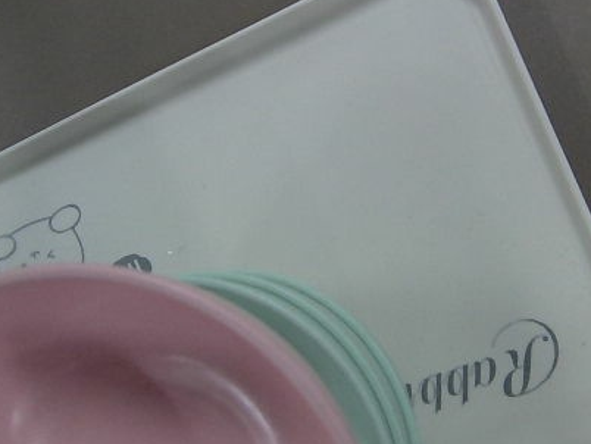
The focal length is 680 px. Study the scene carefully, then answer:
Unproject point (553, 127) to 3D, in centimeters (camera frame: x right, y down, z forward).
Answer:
(10.1, -3.7, 26.2)

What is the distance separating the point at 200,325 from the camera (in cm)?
21.6

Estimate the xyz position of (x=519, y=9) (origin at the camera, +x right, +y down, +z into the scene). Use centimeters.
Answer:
(9.0, -8.6, 26.8)

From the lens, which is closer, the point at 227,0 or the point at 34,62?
the point at 227,0

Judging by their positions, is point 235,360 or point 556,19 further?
point 556,19

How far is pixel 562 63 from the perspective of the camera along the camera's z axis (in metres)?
0.262

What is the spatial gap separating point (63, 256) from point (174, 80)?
0.102 metres

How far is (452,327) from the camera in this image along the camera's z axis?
0.893 feet

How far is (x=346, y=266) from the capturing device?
287mm

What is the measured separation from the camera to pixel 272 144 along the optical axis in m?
0.300

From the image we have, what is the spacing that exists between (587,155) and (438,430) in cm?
12.3

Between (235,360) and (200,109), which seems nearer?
(235,360)

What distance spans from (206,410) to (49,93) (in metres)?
0.194

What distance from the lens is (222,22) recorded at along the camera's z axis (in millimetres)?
311

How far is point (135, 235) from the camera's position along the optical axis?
12.68 inches

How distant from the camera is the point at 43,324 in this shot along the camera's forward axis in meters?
0.222

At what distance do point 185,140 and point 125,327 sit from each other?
0.118 metres

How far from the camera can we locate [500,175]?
0.267 meters

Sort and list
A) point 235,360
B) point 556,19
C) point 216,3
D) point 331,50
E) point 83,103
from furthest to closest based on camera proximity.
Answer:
point 83,103 > point 216,3 > point 331,50 > point 556,19 > point 235,360

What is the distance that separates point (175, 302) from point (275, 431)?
0.172 ft

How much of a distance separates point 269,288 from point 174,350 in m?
0.075

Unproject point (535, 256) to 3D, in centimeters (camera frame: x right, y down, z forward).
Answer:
(9.4, 1.3, 26.2)

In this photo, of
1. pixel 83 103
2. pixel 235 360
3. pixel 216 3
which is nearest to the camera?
pixel 235 360
